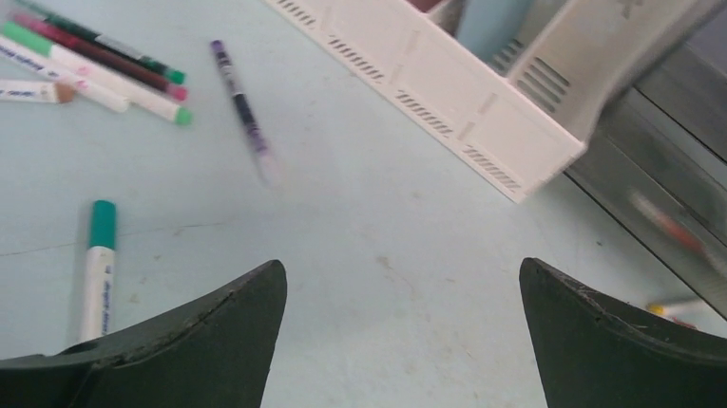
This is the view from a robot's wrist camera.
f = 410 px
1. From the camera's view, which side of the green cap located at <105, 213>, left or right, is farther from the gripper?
left
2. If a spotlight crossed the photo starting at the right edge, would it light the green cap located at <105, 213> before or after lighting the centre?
after
